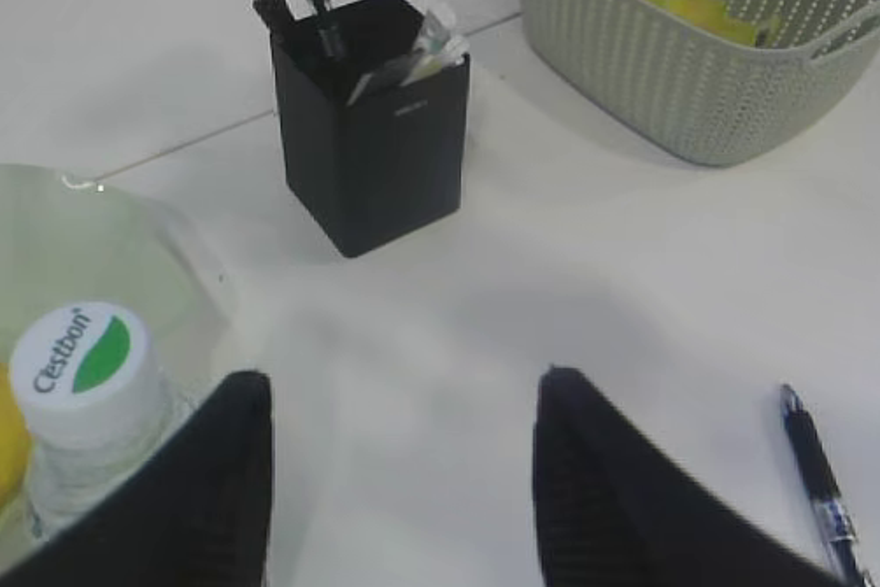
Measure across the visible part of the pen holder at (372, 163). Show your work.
Real size ≈ 12.7 cm
Opposite edges: (363, 1), (391, 240)
Size in the image = √((391 − 363)² + (240 − 1)²) = 241 px
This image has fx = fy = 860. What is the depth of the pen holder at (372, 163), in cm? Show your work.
Depth = focal length × real size / size in the image = 860 × 12.7 / 241 = 45.3 cm
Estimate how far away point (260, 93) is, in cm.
56.4
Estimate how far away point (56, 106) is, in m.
0.556
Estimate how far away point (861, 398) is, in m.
0.397
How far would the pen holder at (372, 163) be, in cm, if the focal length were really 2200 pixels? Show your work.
Depth = focal length × real size / size in the image = 2200 × 12.7 / 241 = 115.9 cm
